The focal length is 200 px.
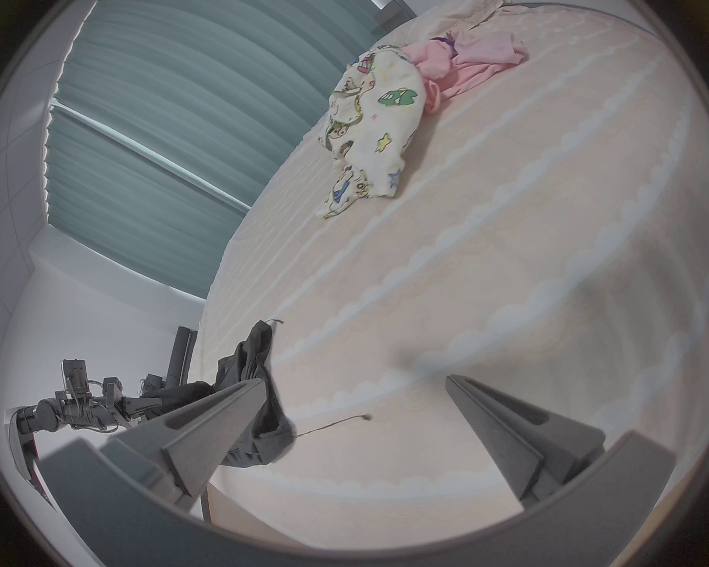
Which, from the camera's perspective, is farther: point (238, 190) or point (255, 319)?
point (238, 190)

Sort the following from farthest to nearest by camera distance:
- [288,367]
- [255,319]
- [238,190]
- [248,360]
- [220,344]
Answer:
[238,190] > [220,344] > [255,319] > [248,360] > [288,367]

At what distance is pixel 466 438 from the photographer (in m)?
0.088

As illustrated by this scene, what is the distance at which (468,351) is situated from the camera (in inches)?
4.32

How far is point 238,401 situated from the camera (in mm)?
69

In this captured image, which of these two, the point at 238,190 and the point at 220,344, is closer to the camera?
the point at 220,344

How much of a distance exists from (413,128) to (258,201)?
1166 millimetres

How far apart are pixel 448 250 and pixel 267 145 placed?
5.293 feet

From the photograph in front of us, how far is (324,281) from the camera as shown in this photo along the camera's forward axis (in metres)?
0.244

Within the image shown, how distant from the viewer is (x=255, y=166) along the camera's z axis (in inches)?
51.12

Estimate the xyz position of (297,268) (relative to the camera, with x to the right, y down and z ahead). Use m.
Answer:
(-0.092, -0.025, 0.311)

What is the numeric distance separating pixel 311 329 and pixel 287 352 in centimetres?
5.5

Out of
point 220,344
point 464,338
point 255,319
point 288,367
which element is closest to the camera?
point 464,338

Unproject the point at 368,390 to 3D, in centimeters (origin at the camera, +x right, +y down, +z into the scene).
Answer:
(1.2, 8.5, 14.7)

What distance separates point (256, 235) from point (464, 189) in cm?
70.0

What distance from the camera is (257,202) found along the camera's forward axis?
1.077 m

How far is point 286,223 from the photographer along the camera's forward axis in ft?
1.484

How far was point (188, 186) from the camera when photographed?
48.27 inches

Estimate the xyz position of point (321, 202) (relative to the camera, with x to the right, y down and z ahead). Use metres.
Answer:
(-0.061, -0.150, 0.348)

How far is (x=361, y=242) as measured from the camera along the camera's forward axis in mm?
223

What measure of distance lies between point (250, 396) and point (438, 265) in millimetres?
148

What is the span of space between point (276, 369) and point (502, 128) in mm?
392

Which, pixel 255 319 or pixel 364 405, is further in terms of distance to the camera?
pixel 255 319
